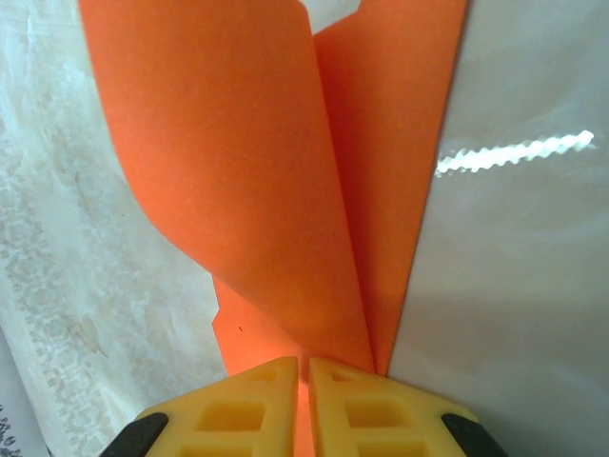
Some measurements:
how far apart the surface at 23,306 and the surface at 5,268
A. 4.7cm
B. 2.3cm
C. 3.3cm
A. 4.7cm
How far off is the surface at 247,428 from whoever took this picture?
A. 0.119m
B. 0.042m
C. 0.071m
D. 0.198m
C. 0.071m
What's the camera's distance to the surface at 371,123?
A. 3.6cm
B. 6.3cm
B. 6.3cm
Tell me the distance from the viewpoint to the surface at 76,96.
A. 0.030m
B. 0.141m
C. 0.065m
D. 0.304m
B. 0.141m
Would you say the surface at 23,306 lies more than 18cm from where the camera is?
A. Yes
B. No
A. Yes
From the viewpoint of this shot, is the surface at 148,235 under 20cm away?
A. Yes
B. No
A. Yes
